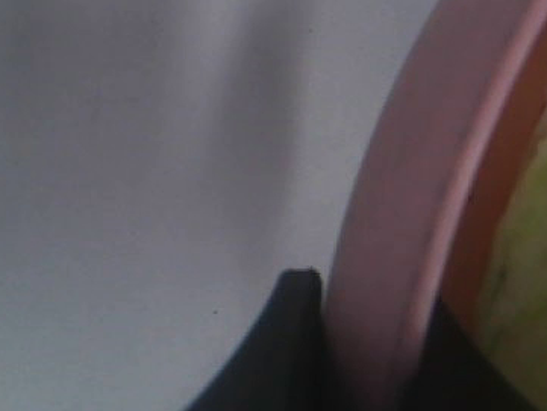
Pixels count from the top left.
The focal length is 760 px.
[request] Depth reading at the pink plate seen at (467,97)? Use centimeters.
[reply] The pink plate seen at (467,97) sits about 8.4 centimetres away.
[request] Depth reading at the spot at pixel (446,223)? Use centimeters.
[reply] The spot at pixel (446,223) sits about 8.3 centimetres away.
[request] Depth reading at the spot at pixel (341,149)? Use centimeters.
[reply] The spot at pixel (341,149) sits about 26.6 centimetres away.
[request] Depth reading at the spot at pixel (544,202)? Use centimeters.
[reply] The spot at pixel (544,202) sits about 11.8 centimetres away.
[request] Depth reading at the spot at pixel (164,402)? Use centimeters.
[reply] The spot at pixel (164,402) sits about 24.2 centimetres away.
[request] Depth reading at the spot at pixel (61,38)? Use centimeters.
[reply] The spot at pixel (61,38) sits about 20.7 centimetres away.
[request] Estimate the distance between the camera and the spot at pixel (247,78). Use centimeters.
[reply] The spot at pixel (247,78) sits about 24.1 centimetres away.
